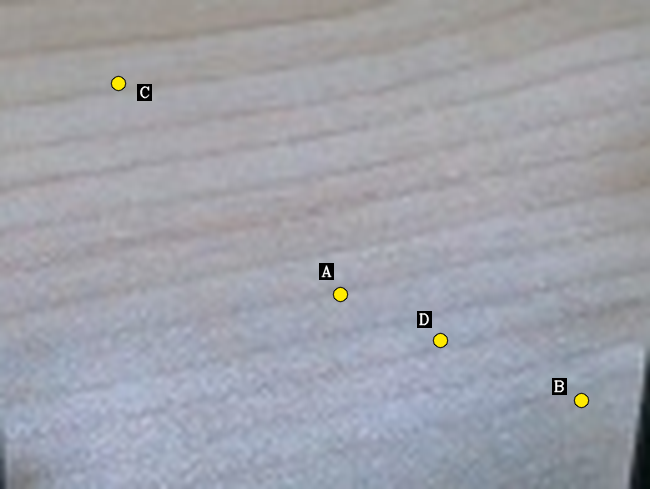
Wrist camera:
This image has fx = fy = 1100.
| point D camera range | 12.6 centimetres. |
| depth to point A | 12.7 centimetres. |
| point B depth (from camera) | 12.5 centimetres. |
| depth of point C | 13.9 centimetres. |
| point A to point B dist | 2.9 centimetres. |
